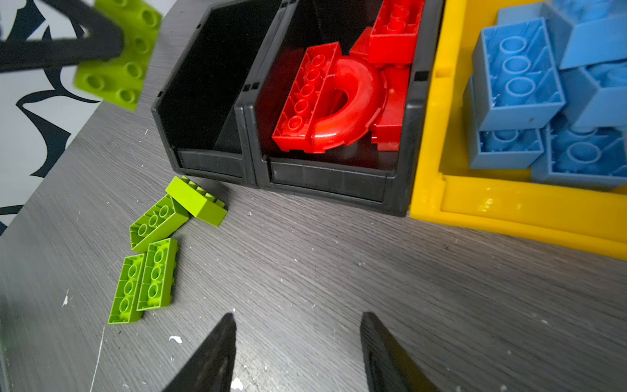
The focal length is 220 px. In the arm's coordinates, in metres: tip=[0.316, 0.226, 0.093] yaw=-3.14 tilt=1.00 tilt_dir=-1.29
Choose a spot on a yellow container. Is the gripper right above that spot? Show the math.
Yellow container: pixel (493, 200)
Spot straight below the gripper: (341, 320)
Offset right in the image ≈ 0.097 m
Offset up in the image ≈ 0.053 m
Image right, in the arm's axes = (cos(yaw), sin(yaw)) = (cos(-3.14), sin(-3.14)) = (-1.000, -0.002)
Image up, in the arm's axes = (-sin(yaw), cos(yaw)) = (0.002, -1.000)
Move = offset right × image right + offset up × image up = 0.097 × (-1.000, -0.002) + 0.053 × (0.002, -1.000) = (-0.097, -0.053) m
New position = tip + move = (0.316, 0.226) + (-0.097, -0.053) = (0.219, 0.173) m
Length of the move = √((-0.097)² + (-0.053)²) = 0.111 m
Lined up (within 0.02 m)? 0.111 ≥ 0.02, so no
